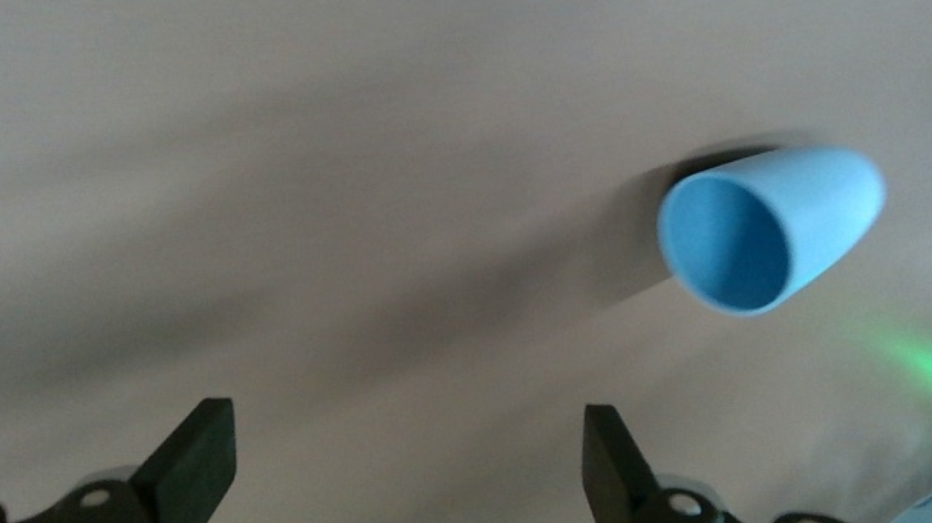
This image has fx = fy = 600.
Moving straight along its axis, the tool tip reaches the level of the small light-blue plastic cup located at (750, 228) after 16.4 centimetres.
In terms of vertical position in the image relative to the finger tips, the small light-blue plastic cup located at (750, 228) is further up.
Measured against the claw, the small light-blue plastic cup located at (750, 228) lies right.
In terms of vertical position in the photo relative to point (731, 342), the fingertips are further down.
